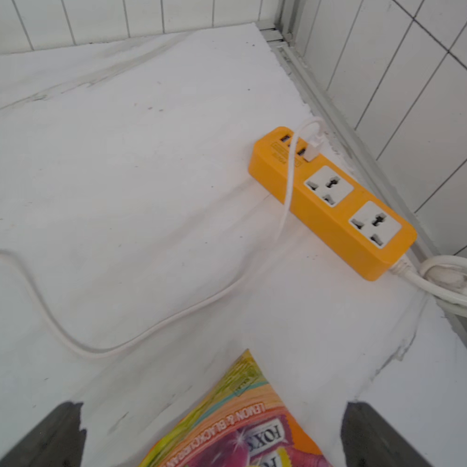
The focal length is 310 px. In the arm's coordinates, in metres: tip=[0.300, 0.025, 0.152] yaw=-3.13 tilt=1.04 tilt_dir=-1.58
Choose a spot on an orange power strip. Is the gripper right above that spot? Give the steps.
Orange power strip: pixel (331, 202)
Spot straight below the gripper: (207, 437)
Gap right in the image ≈ 0.104 m
Gap up in the image ≈ 0.165 m
Image right, in the arm's axes = (cos(yaw), sin(yaw)) = (cos(-3.13), sin(-3.13)) = (-1.000, -0.012)
Image up, in the arm's axes = (-sin(yaw), cos(yaw)) = (0.012, -1.000)
Move = gap right × image right + gap up × image up = 0.104 × (-1.000, -0.012) + 0.165 × (0.012, -1.000) = (-0.102, -0.166) m
New position = tip + move = (0.300, 0.025) + (-0.102, -0.166) = (0.198, -0.141) m
Distance to move = √((-0.102)² + (-0.166)²) = 0.195 m
Lined up (within 0.02 m)? 0.195 ≥ 0.02, so no
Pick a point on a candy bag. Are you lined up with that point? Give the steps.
Candy bag: pixel (244, 454)
Spot straight below the gripper: (207, 437)
Gap right in the image ≈ 0.021 m
Gap up in the image ≈ -0.008 m
Image right, in the arm's axes = (cos(yaw), sin(yaw)) = (cos(-3.13), sin(-3.13)) = (-1.000, -0.012)
Image up, in the arm's axes = (-sin(yaw), cos(yaw)) = (0.012, -1.000)
Move = gap right × image right + gap up × image up = 0.021 × (-1.000, -0.012) + (-0.008) × (0.012, -1.000) = (-0.021, 0.008) m
New position = tip + move = (0.300, 0.025) + (-0.021, 0.008) = (0.279, 0.033) m
Distance to move = √((-0.021)² + 0.008²) = 0.022 m
Lined up (within 0.02 m)? 0.022 ≥ 0.02, so no
